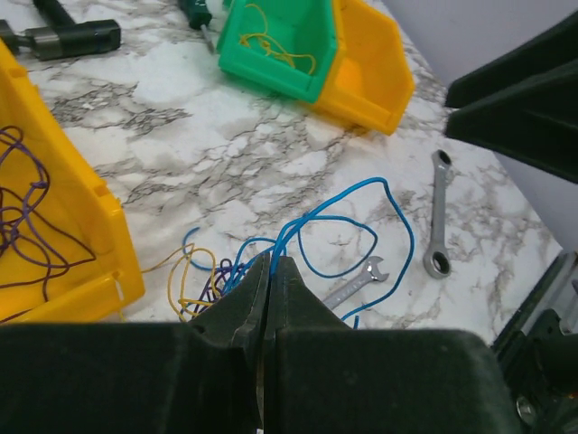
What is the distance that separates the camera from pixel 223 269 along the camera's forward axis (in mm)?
297

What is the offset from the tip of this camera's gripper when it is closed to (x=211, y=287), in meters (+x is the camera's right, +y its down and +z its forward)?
(-0.058, 0.034, 0.136)

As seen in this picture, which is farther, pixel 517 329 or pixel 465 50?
pixel 465 50

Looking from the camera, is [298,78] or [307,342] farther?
[298,78]

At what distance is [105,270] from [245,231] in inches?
4.85

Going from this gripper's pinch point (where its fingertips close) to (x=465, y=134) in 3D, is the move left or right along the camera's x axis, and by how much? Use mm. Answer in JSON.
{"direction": "right", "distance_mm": 102}

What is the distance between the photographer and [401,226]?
438 millimetres

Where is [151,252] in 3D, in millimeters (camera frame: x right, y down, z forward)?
(-110, 25, 276)

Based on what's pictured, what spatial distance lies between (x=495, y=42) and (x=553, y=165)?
0.589 meters

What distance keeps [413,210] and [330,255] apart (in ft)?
0.538

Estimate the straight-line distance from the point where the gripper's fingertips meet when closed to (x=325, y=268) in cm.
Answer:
20.8

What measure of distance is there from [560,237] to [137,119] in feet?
2.376

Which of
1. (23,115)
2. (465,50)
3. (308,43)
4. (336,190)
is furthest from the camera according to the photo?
(465,50)

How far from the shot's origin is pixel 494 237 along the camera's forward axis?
1.749 feet

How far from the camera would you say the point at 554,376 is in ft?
1.365

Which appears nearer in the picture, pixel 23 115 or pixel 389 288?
pixel 23 115

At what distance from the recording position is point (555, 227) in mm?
645

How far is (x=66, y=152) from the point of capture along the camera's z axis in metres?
0.199

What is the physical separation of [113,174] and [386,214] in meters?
0.301

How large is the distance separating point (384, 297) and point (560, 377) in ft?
0.803

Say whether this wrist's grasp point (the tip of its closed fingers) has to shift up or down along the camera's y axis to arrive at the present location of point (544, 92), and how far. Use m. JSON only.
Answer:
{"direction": "up", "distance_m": 0.081}

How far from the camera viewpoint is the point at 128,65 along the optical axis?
0.345 metres

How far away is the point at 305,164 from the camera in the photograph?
40.4 cm

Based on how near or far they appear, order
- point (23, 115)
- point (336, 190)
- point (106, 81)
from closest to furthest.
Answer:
point (23, 115), point (106, 81), point (336, 190)

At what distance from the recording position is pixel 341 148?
1.470 feet

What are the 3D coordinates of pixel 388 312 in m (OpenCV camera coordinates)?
(0.101, 0.094, 0.366)

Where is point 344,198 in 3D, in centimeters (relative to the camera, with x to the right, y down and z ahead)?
(6.1, -2.6, 41.0)
